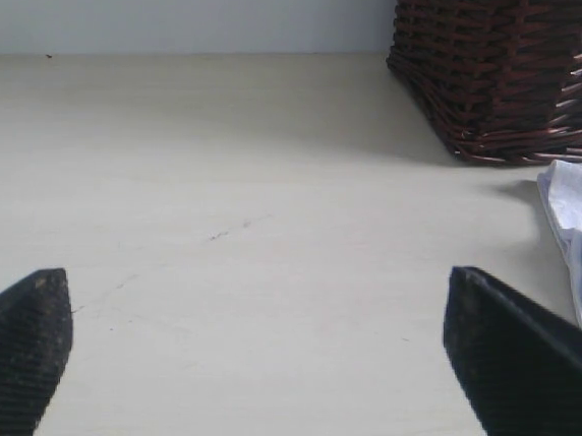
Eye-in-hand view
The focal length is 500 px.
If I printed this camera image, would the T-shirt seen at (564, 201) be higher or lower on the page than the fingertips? higher
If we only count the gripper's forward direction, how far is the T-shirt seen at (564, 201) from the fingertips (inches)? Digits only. 10.8
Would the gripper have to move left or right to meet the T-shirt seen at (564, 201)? right
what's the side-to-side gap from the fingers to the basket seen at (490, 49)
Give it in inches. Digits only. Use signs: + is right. 7.3
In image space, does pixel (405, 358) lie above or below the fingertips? below
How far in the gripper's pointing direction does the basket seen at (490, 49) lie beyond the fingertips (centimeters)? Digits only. 30.7
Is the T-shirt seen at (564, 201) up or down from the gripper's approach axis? down
